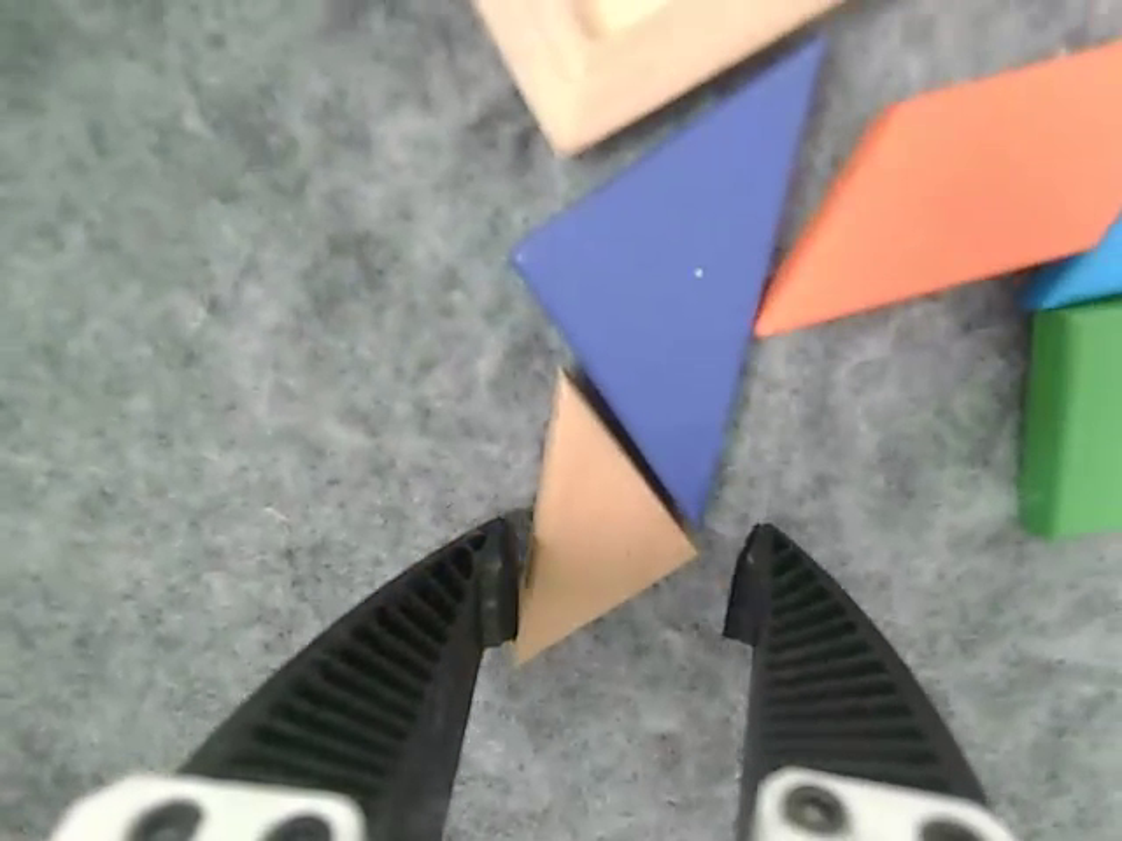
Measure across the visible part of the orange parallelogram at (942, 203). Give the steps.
True size ≈ 2.5 cm
Edge pixels: (914, 99), (964, 283)
Size in pixels = √((964 − 914)² + (283 − 99)²) = 191 px
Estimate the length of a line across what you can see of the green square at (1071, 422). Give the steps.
True size ≈ 3.5 cm
Edge pixels: (1071, 309), (1071, 535)
Size in pixels = 535 − 309 = 226 px
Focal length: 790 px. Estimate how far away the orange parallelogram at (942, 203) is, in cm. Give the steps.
Depth = focal length × true size ÷ size in pixels = 790 × 2.5 ÷ 191 = 10.3 cm
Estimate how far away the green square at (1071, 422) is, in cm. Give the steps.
Depth = focal length × true size ÷ size in pixels = 790 × 3.5 ÷ 226 = 12.2 cm
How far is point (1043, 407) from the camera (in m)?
0.12
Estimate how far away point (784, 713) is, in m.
0.09
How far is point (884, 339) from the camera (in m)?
0.12
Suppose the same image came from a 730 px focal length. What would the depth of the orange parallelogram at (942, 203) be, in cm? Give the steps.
Depth = focal length × true size ÷ size in pixels = 730 × 2.5 ÷ 191 = 9.6 cm
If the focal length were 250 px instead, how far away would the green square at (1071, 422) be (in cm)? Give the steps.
Depth = focal length × true size ÷ size in pixels = 250 × 3.5 ÷ 226 = 3.9 cm
